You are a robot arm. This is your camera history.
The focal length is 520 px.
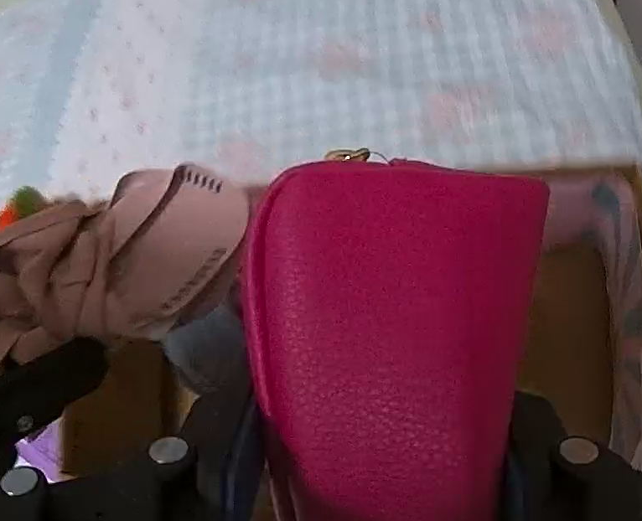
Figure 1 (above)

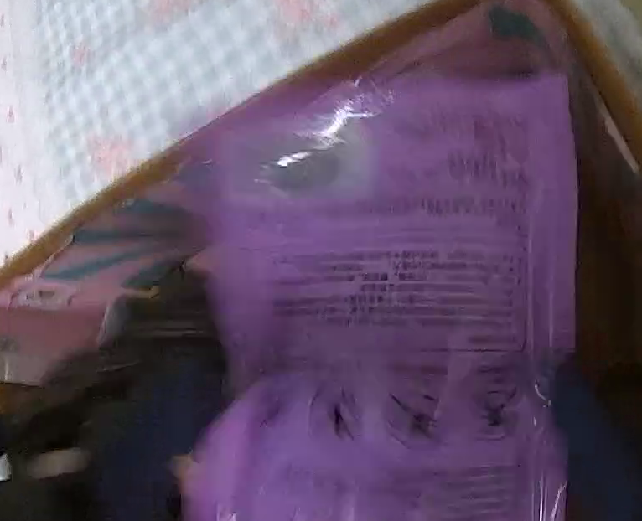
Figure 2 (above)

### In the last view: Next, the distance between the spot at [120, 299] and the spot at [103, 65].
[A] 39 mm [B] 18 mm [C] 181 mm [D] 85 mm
[C] 181 mm

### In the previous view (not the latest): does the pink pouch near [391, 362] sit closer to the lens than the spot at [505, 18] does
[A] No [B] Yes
[B] Yes

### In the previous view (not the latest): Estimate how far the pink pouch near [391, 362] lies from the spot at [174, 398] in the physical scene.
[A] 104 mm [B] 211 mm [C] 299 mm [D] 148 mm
[C] 299 mm

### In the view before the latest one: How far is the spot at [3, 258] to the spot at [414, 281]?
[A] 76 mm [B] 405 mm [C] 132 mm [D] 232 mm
[C] 132 mm

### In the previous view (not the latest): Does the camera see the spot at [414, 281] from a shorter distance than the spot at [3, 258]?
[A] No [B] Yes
[B] Yes

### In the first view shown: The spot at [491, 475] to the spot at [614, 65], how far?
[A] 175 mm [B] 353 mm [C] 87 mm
[B] 353 mm

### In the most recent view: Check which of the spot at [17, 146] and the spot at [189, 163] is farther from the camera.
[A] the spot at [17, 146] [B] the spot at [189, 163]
[A] the spot at [17, 146]

